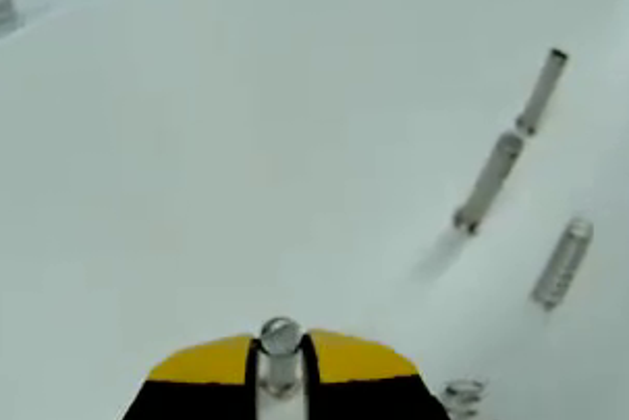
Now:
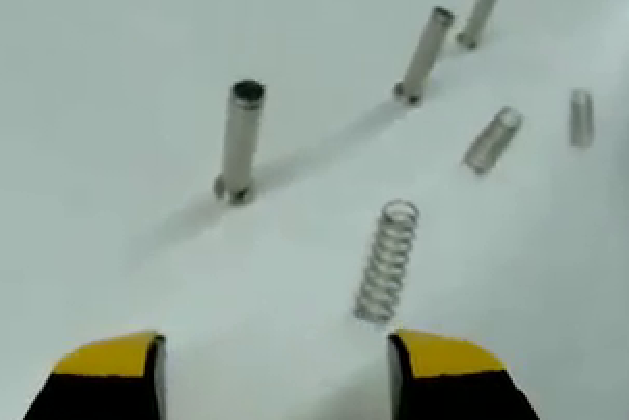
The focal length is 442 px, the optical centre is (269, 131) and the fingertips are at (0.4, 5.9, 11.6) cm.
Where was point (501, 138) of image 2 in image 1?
[573, 257]
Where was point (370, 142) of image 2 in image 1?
[429, 291]
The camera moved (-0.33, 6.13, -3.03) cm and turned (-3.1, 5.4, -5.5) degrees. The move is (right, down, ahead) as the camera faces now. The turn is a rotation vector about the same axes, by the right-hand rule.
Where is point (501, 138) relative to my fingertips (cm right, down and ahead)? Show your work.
In image 1: (573, 257)
Lens distortion: too large to triangulate
Depth by eye ≈ 22.2 cm
Right of the camera ≈ 12.9 cm
Down from the camera ≈ 0.4 cm
Offset = (right, down, depth) − fingertips = (12.9, 0.4, 22.2) − (0.4, 5.9, 11.6) = (12.5, -5.5, 10.6) cm
If I closed now, would that point be between the fingertips? no
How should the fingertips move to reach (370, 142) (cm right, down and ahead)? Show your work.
In image 1: (429, 291)
Lens distortion: too large to triangulate
Depth by eye ≈ 21.6 cm
Right of the camera = (x − centre x) × depth / focal length = (370 − 269) × 21.6 / 442 = 4.9 cm
Down from the camera = (y − centre y) × depth / focal length = (142 − 131) × 21.6 / 442 = 0.5 cm
Offset = (right, down, depth) − fingertips = (4.9, 0.5, 21.6) − (0.4, 5.9, 11.6) = (4.5, -5.4, 10.0) cm
If I closed now, would that point be between the fingertips? no
